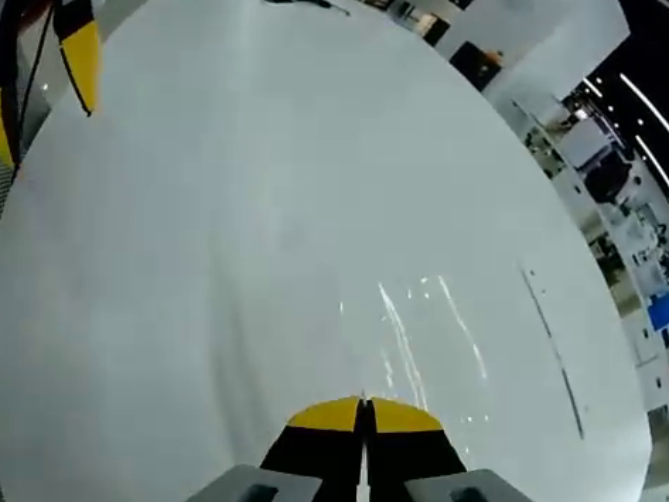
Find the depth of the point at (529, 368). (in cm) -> 28.8
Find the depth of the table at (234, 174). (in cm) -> 24.1
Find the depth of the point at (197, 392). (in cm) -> 14.7
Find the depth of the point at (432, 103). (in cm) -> 59.9
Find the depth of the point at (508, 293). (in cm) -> 34.2
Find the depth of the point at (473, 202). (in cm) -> 42.0
